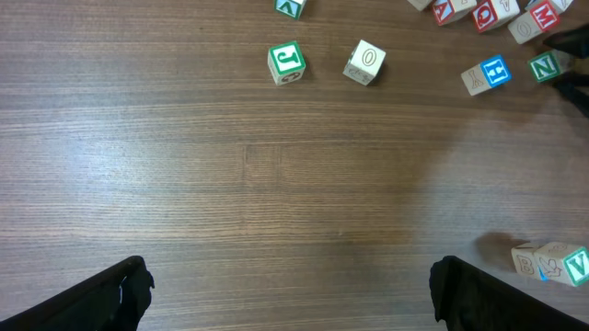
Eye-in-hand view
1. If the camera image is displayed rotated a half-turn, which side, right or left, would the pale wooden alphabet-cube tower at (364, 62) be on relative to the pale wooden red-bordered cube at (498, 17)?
Right
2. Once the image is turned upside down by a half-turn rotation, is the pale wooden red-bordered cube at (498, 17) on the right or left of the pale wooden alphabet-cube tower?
Left
